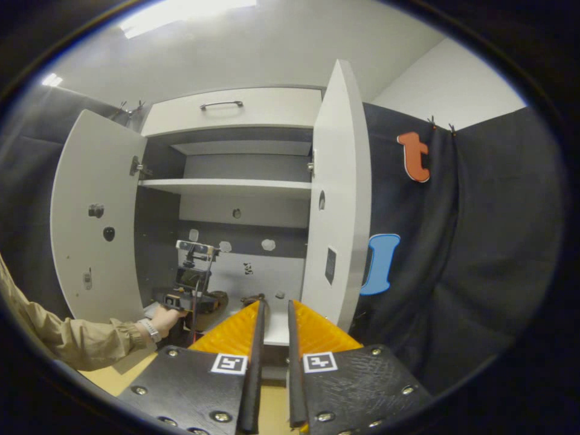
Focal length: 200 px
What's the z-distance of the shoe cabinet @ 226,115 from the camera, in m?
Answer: around 0.404 m
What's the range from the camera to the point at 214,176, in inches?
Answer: around 27.1 in
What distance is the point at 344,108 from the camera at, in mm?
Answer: around 173 mm
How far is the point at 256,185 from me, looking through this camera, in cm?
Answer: around 43.4 cm
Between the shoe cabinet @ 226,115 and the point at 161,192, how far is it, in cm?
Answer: around 36.7 cm
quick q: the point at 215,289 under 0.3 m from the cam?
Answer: no
